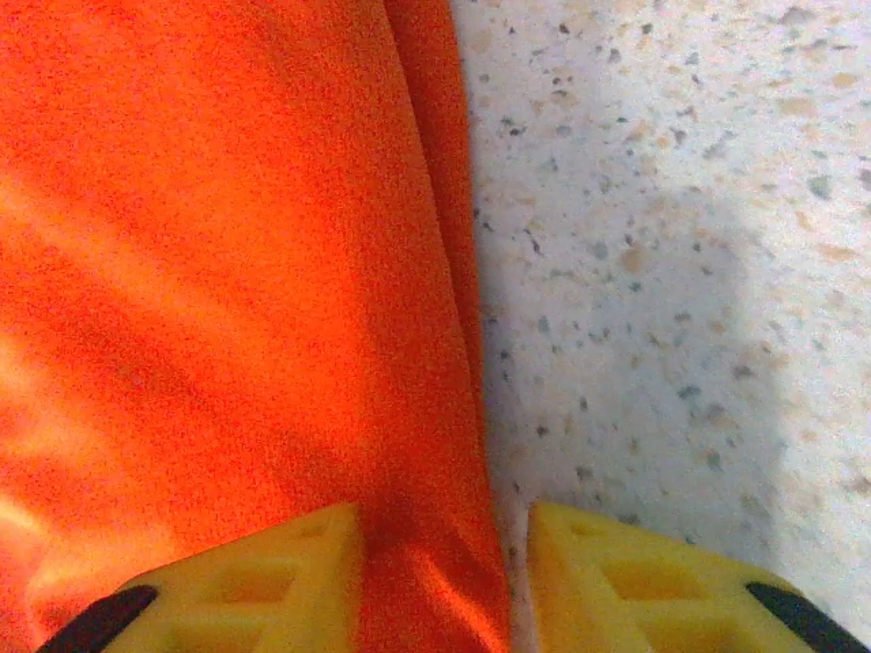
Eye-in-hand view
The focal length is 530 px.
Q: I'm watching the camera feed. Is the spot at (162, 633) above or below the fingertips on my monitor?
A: below
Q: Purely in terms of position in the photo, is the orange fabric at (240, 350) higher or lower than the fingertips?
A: higher
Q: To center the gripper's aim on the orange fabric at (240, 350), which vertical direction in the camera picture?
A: up
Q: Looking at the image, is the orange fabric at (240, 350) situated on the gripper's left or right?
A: left
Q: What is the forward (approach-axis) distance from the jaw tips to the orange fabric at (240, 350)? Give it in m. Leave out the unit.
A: 0.019
